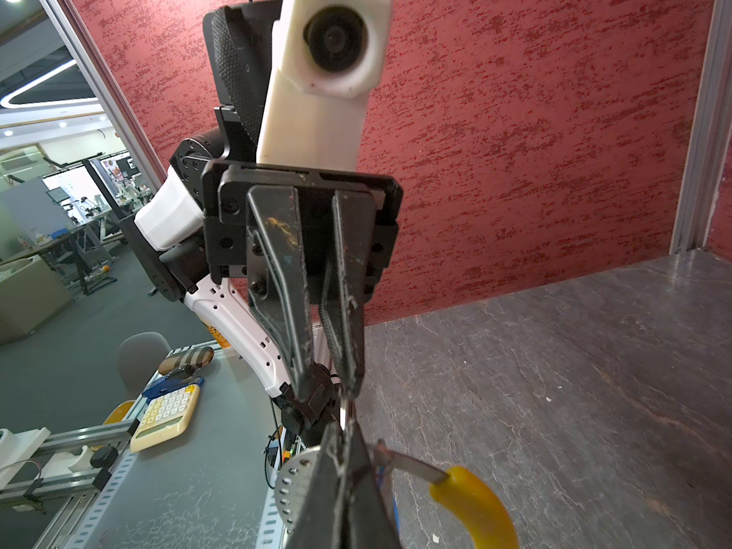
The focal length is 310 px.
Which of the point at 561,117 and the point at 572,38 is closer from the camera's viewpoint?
the point at 572,38

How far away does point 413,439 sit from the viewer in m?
0.503

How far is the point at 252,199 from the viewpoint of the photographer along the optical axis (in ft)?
0.411

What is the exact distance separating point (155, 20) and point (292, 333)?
2.237ft

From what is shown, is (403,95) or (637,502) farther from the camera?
(403,95)

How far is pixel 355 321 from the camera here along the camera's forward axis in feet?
0.361

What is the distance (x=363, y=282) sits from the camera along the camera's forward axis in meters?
0.121

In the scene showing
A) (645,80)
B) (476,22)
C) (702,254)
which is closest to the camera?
(476,22)

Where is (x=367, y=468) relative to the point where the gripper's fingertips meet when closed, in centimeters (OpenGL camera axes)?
(1.0, 0.5, 2.0)

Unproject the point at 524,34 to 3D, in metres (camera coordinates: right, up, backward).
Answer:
(0.260, 0.373, -0.529)

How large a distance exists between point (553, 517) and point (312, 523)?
17.89 inches

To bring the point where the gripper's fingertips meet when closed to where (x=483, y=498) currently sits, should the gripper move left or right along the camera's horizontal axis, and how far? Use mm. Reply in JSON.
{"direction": "right", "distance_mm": 52}

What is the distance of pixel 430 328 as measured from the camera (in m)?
0.688

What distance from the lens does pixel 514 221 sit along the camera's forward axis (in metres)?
0.691

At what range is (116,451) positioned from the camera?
62.5cm

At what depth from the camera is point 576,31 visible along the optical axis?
20.88 inches

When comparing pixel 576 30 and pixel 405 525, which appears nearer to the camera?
pixel 405 525

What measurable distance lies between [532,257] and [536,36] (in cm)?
40.0

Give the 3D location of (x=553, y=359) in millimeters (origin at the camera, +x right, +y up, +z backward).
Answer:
(311, -133, -554)

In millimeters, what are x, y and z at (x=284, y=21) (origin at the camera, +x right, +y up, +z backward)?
(-28, 79, -99)

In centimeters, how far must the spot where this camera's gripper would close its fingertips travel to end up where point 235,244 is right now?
11.2

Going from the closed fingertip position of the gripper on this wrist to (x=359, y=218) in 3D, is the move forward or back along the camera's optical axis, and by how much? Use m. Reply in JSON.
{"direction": "forward", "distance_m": 0.043}

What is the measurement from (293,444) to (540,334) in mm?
483

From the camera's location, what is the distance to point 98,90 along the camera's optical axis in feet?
1.724

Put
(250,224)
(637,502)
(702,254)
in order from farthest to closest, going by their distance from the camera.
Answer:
(702,254) > (637,502) > (250,224)

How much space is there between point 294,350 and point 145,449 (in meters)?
0.756

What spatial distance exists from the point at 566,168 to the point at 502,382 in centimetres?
40.9
